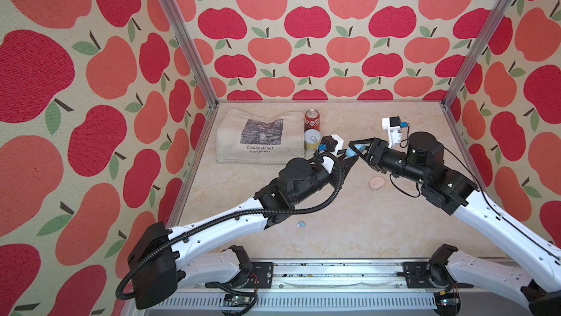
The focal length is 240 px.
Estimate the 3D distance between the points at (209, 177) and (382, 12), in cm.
94.0
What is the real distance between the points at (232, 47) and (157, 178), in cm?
59.1
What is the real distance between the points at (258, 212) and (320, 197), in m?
0.437
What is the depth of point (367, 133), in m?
1.111
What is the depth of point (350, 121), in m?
1.166
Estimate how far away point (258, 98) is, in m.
1.279
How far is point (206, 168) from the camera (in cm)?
100.9
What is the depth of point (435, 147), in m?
0.504
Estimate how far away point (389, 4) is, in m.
0.932
